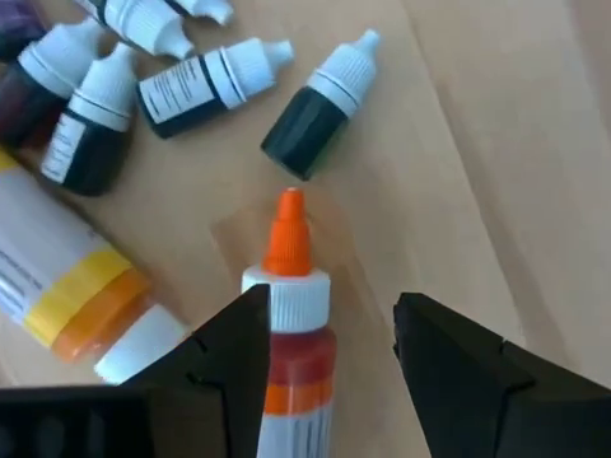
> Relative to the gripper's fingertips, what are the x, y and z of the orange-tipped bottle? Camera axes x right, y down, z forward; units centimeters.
(-1.2, 4.1, 1.5)
